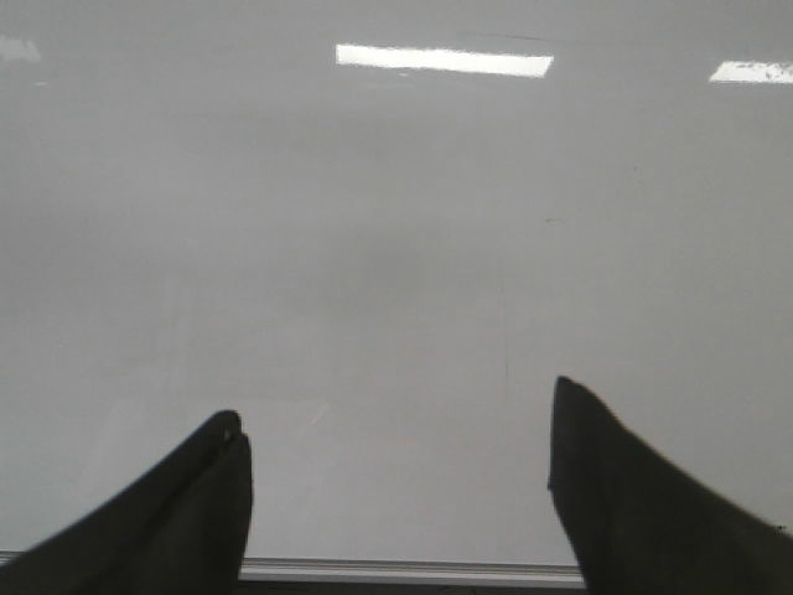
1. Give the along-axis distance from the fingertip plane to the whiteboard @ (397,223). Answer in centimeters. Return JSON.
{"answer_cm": 24.7}
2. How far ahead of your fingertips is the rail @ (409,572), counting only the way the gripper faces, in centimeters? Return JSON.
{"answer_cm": 22.9}
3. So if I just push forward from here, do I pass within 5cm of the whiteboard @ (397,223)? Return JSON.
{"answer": true}
